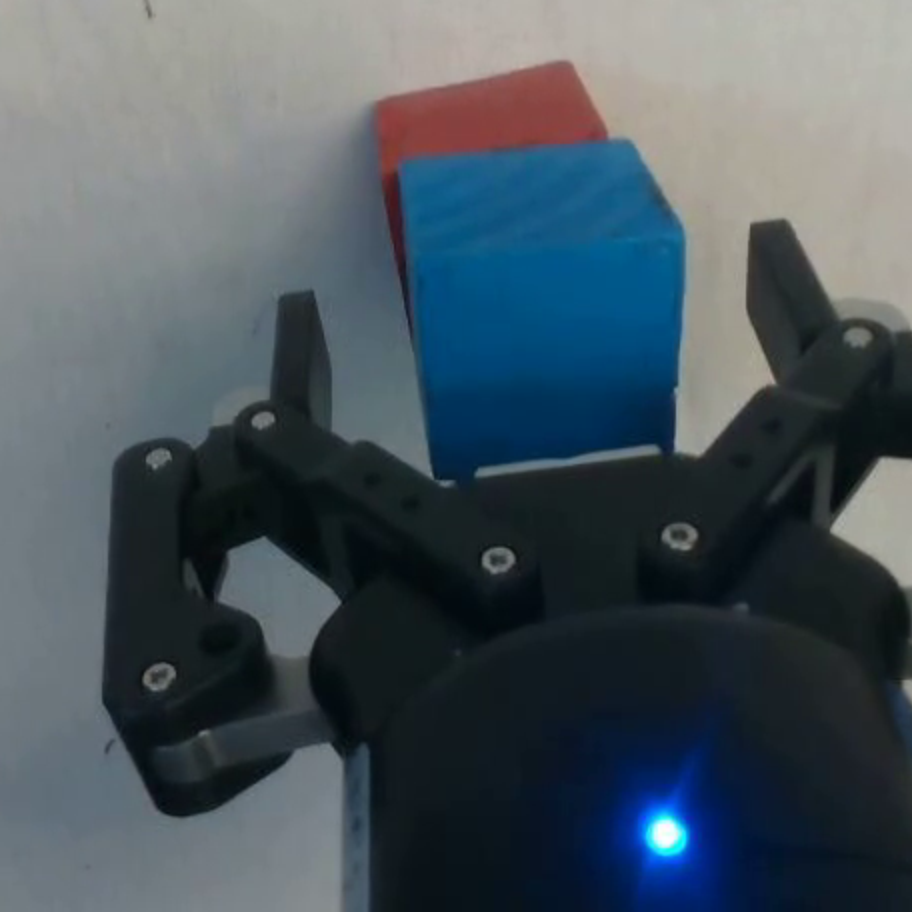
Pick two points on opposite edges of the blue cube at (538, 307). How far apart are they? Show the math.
True size ≈ 4.9 cm
Endpoints: (412, 320), (682, 294)
Size in the image = sqrt((682 - 412)^2 + (320 - 294)^2) = 271 px
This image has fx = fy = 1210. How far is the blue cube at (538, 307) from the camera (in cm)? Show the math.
Distance = focal length * true size / size in the image = 1210 * 4.9 / 271 = 21.9 cm
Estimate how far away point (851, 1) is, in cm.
28.9
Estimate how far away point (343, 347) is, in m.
0.335
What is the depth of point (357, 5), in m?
0.284
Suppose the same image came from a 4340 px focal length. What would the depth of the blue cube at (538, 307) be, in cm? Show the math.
Distance = focal length * true size / size in the image = 4340 * 4.9 / 271 = 78.5 cm
